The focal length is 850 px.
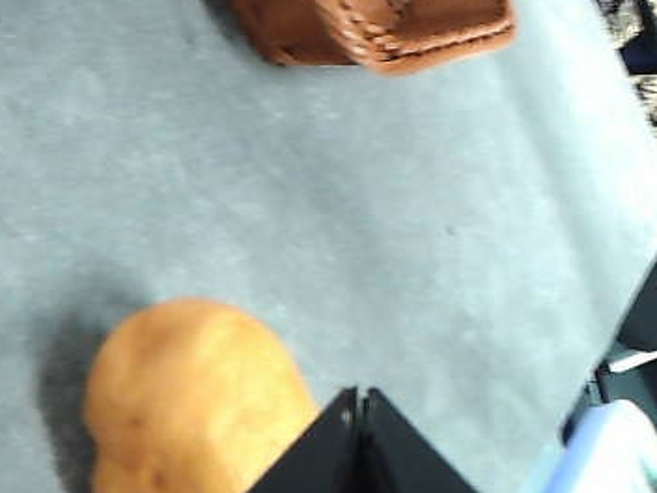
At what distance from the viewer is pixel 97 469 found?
223 mm

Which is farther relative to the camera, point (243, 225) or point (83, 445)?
point (243, 225)

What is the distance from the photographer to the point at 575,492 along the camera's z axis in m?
0.46

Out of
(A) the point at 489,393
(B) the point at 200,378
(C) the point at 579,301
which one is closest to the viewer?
(B) the point at 200,378

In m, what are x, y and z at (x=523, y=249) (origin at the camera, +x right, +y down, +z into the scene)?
(0.117, 0.002, 0.506)

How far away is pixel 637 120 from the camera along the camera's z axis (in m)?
0.81

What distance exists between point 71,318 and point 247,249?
0.08m

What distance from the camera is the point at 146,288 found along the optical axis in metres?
0.28

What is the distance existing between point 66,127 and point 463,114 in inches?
11.40

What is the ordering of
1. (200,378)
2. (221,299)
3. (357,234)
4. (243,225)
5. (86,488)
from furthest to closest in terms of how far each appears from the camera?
(357,234), (243,225), (221,299), (86,488), (200,378)

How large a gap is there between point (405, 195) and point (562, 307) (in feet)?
0.52

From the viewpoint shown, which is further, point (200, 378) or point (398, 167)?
point (398, 167)

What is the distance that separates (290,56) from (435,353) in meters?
0.15

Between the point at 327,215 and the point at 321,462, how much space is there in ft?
0.86

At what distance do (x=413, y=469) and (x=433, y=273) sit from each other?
318mm

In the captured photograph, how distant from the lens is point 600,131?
70.2 centimetres

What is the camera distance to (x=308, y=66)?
39.4 centimetres

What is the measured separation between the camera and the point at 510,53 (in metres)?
0.60

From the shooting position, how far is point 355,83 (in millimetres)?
423

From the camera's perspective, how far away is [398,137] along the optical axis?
437mm

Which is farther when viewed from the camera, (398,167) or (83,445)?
(398,167)

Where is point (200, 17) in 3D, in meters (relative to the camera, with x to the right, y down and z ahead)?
(-0.052, -0.093, 0.347)

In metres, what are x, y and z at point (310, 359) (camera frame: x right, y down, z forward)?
(-0.007, 0.043, 0.323)
